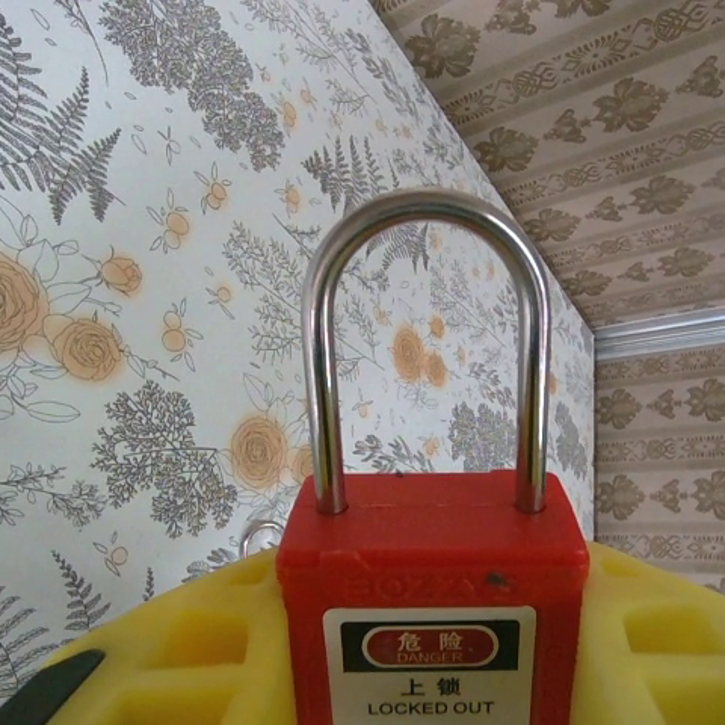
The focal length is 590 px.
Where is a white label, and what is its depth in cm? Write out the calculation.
Location: (402, 665)
Edge pixels: (328, 666), (532, 666)
Apparent size = 532 − 328 = 204 px
Physical size ≈ 2.7 cm
Depth = focal length × physical size / apparent size = 590 × 2.7 / 204 = 7.8 cm
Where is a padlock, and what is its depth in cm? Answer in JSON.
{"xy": [432, 589], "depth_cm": 7.4}
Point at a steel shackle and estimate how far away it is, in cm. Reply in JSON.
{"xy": [413, 204], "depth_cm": 6.8}
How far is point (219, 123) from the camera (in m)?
0.33
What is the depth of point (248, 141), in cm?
35.2
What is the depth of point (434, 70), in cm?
57.9
